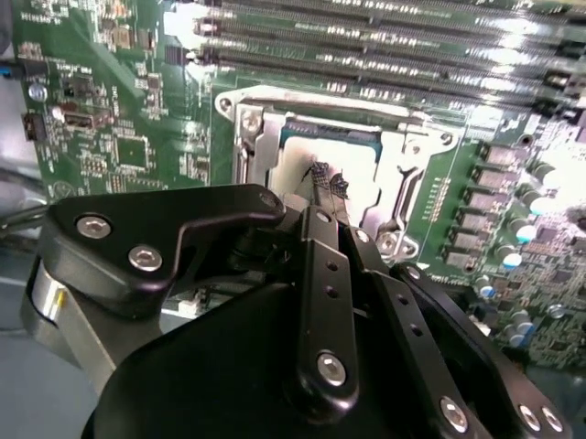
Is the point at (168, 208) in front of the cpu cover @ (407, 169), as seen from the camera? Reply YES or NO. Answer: YES
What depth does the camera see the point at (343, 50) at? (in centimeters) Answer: 13.8
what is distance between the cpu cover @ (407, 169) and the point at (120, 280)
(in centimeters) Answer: 12.4
